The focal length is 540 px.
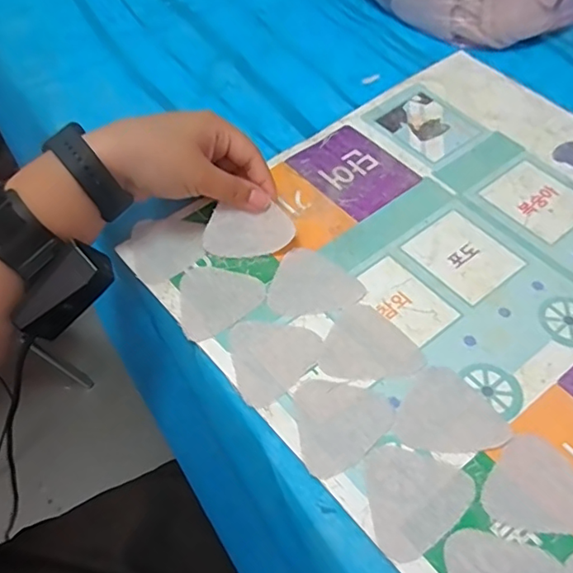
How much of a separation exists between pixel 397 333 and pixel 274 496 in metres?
0.136

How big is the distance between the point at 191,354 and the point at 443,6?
415mm

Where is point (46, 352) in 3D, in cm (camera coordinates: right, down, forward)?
(-51.4, 14.2, 109.2)

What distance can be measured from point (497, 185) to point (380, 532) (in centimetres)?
29.5

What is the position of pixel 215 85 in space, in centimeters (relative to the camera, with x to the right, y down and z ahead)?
(-7.0, -18.4, 52.4)

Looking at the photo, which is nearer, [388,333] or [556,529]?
[556,529]

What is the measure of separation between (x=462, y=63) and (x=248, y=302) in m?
0.334

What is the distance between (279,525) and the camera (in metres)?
0.318

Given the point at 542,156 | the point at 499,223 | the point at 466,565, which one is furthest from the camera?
the point at 542,156

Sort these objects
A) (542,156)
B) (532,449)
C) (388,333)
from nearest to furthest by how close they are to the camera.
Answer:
(532,449) → (388,333) → (542,156)

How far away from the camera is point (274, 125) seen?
488 mm

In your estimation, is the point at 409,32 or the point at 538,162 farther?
the point at 409,32

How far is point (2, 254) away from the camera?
0.329 meters

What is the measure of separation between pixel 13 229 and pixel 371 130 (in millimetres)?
304

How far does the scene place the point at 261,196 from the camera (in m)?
0.398

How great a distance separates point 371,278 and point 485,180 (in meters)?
0.140

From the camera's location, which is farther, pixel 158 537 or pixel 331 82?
pixel 331 82

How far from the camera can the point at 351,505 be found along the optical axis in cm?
29.5

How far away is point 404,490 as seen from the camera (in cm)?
30.2

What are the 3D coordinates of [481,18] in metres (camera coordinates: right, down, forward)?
(0.172, -0.238, 0.548)

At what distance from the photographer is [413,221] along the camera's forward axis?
1.414ft

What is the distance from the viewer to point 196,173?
368 mm

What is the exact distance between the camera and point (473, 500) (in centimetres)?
30.4
